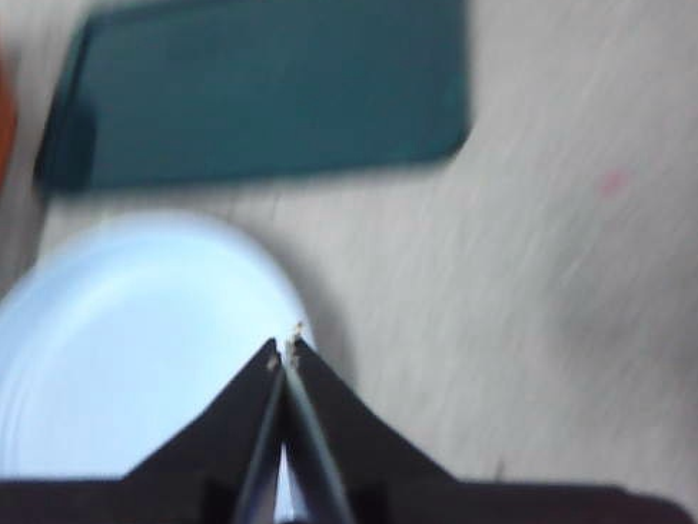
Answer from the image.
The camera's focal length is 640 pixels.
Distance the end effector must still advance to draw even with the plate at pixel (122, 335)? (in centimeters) About 19.6 cm.
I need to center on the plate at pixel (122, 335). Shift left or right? For the plate at pixel (122, 335), it's left.
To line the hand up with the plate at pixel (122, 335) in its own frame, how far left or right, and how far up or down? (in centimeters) Go 8.7 cm left and 10.5 cm down.
